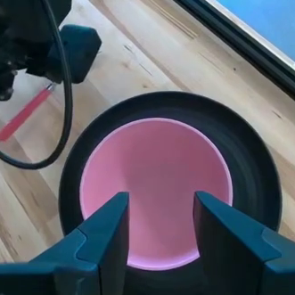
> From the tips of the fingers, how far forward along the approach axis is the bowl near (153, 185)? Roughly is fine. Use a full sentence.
In the gripper's forward direction, the gap from the tips to the bowl near (153, 185) measures 0.22 m.
